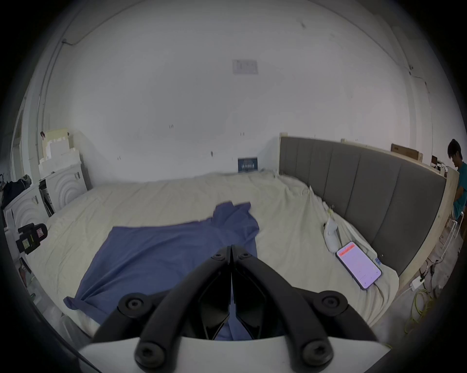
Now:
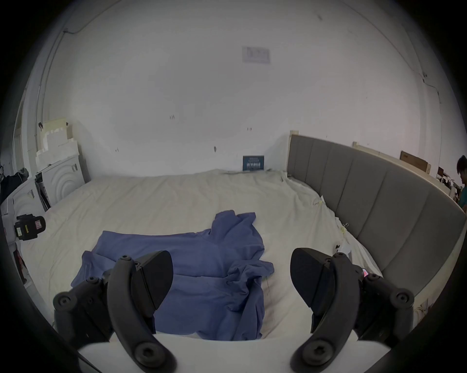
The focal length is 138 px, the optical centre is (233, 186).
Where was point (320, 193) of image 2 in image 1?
[308, 184]
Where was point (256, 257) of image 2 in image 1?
[253, 235]
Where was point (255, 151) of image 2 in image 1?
[249, 154]
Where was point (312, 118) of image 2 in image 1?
[300, 120]
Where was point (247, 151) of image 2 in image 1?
[241, 154]
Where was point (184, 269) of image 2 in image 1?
[192, 249]
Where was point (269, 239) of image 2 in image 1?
[263, 222]
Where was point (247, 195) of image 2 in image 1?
[243, 190]
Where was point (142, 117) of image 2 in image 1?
[143, 126]
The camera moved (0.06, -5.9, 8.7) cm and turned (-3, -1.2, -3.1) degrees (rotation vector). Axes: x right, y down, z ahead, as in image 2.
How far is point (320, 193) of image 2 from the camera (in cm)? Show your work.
Same point in image 1: (308, 184)
Lens distortion: too large to triangulate
Depth by eye ≈ 59.6 cm
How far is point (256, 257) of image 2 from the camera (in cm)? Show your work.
Same point in image 1: (253, 235)
Lens distortion: too large to triangulate
Depth by eye ≈ 35.9 cm
